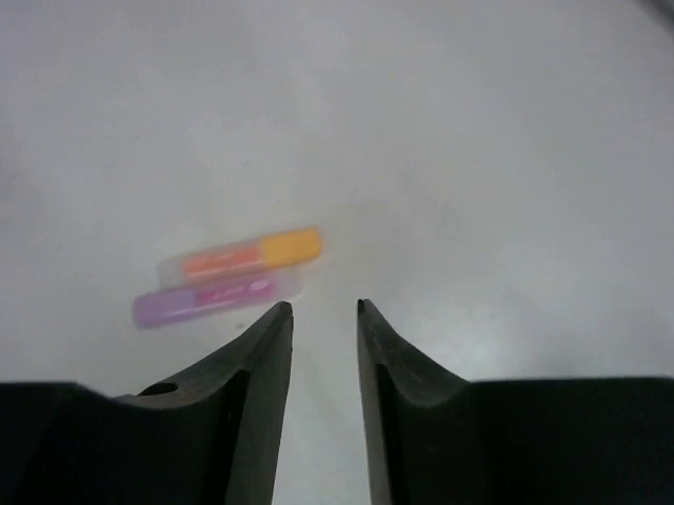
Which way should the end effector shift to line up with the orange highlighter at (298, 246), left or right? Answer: left
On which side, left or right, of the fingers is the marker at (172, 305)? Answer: left
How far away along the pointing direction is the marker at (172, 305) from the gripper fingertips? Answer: approximately 8.5 centimetres
